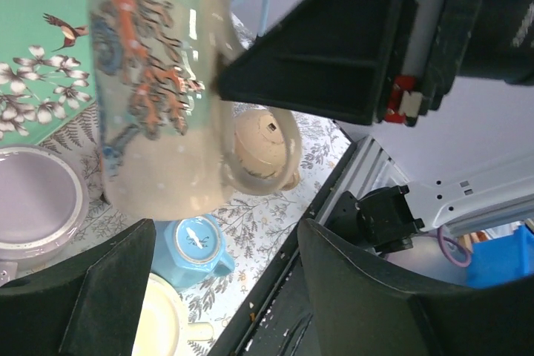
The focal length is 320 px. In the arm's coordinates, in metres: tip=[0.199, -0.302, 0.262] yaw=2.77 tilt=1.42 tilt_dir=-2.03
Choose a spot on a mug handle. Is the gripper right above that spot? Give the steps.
Mug handle: at (5, 268)
Where the gripper would land: (115, 301)
Gap right in the image ≈ -0.100 m
Gap up in the image ≈ 0.005 m
Image right, in the arm's axes = (cos(yaw), sin(yaw)) = (cos(2.77), sin(2.77)) = (-0.932, 0.363)
Image up, in the arm's axes = (-sin(yaw), cos(yaw)) = (-0.363, -0.932)
Move = gap right · image right + gap up · image up = -0.100 · (-0.932, 0.363) + 0.005 · (-0.363, -0.932) = (0.091, -0.041) m
Goal = tip + move = (0.199, -0.302) + (0.091, -0.041) = (0.290, -0.343) m
Distance to move = √(0.091² + (-0.041)²) = 0.100 m
Lined up (within 0.02 m)? 0.100 ≥ 0.02, so no
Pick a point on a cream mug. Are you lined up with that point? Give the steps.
Cream mug: at (165, 42)
Where the gripper would land: (115, 301)
Gap right in the image ≈ -0.047 m (measured in the arm's xy plane; from this camera angle, the point appears right of the landing spot)
Gap up in the image ≈ 0.076 m
Image right, in the arm's axes = (cos(yaw), sin(yaw)) = (cos(2.77), sin(2.77)) = (-0.932, 0.363)
Image up, in the arm's axes = (-sin(yaw), cos(yaw)) = (-0.363, -0.932)
Move = gap right · image right + gap up · image up = -0.047 · (-0.932, 0.363) + 0.076 · (-0.363, -0.932) = (0.016, -0.088) m
Goal = tip + move = (0.199, -0.302) + (0.016, -0.088) = (0.215, -0.390) m
Distance to move = √(0.016² + (-0.088)²) = 0.089 m
Lined up (within 0.02 m)? 0.089 ≥ 0.02, so no
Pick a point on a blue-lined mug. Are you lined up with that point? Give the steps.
Blue-lined mug: at (190, 257)
Where the gripper would land: (115, 301)
Gap right in the image ≈ 0.039 m
Gap up in the image ≈ 0.025 m
Image right, in the arm's axes = (cos(yaw), sin(yaw)) = (cos(2.77), sin(2.77)) = (-0.932, 0.363)
Image up, in the arm's axes = (-sin(yaw), cos(yaw)) = (-0.363, -0.932)
Move = gap right · image right + gap up · image up = 0.039 · (-0.932, 0.363) + 0.025 · (-0.363, -0.932) = (-0.045, -0.009) m
Goal = tip + move = (0.199, -0.302) + (-0.045, -0.009) = (0.154, -0.311) m
Distance to move = √((-0.045)² + (-0.009)²) = 0.046 m
Lined up (within 0.02 m)? 0.046 ≥ 0.02, so no
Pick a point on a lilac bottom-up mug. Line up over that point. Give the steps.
Lilac bottom-up mug: at (14, 194)
Where the gripper would land: (115, 301)
Gap right in the image ≈ -0.110 m
Gap up in the image ≈ 0.062 m
Image right, in the arm's axes = (cos(yaw), sin(yaw)) = (cos(2.77), sin(2.77)) = (-0.932, 0.363)
Image up, in the arm's axes = (-sin(yaw), cos(yaw)) = (-0.363, -0.932)
Move = gap right · image right + gap up · image up = -0.110 · (-0.932, 0.363) + 0.062 · (-0.363, -0.932) = (0.080, -0.098) m
Goal = tip + move = (0.199, -0.302) + (0.080, -0.098) = (0.279, -0.400) m
Distance to move = √(0.080² + (-0.098)²) = 0.127 m
Lined up to begin with (within 0.02 m)? 0.127 ≥ 0.02, so no
